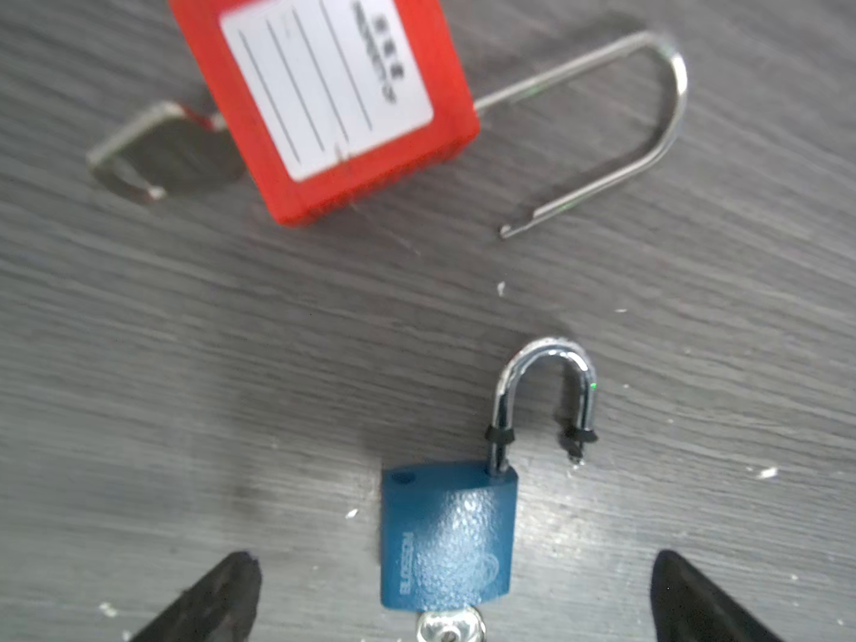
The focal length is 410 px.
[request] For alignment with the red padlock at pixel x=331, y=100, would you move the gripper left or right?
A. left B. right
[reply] A
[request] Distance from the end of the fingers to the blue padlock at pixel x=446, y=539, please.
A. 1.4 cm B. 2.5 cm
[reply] A
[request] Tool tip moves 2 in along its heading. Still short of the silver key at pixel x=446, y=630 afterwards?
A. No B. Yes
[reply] A
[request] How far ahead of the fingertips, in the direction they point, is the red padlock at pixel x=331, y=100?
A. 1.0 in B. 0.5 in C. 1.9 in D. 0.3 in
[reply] A
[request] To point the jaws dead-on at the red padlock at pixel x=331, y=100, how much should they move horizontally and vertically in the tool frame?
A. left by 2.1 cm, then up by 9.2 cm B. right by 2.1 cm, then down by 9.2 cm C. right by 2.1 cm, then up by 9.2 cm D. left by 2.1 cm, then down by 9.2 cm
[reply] A
